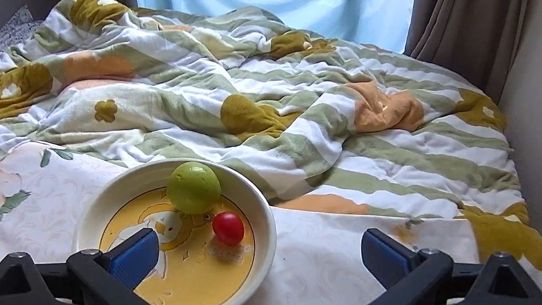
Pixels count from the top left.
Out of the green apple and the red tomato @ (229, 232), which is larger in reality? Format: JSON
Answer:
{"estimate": "green apple"}
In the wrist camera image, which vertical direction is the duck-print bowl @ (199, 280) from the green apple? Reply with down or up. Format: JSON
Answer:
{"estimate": "down"}
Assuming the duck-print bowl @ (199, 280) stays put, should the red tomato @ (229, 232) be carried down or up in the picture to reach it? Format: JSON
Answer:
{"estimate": "down"}
